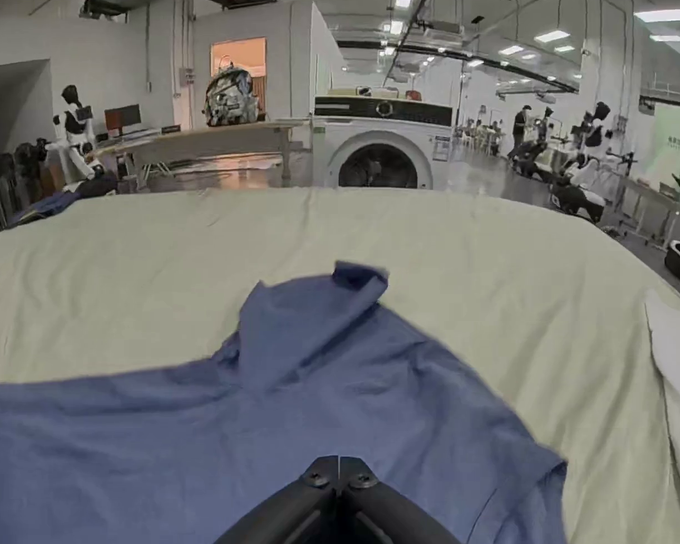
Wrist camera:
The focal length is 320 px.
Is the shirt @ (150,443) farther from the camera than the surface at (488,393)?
nope

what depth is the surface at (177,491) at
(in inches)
approximately 6.2 inches

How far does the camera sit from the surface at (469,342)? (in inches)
approximately 11.7 inches

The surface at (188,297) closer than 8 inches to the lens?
nope

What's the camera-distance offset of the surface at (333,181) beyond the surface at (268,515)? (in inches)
approximately 51.9 inches

